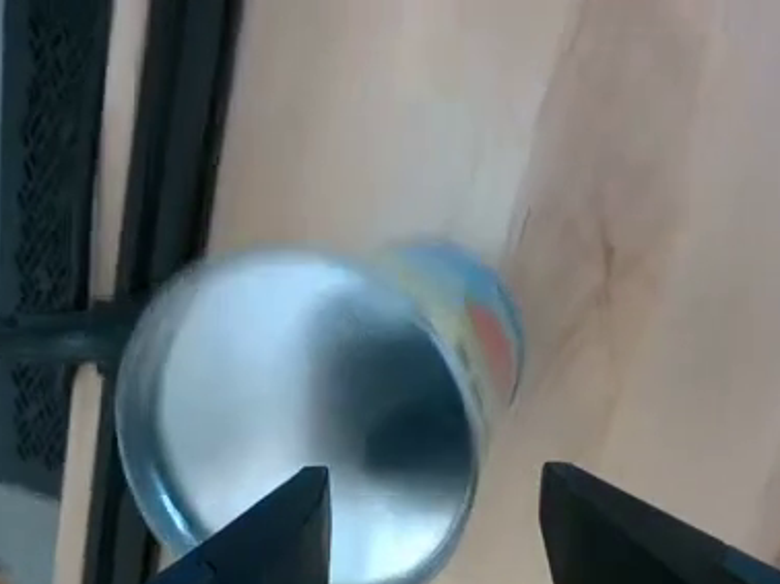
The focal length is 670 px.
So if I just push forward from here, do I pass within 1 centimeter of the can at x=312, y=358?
no
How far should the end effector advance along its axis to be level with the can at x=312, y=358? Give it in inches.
0.6 inches in the pointing direction.
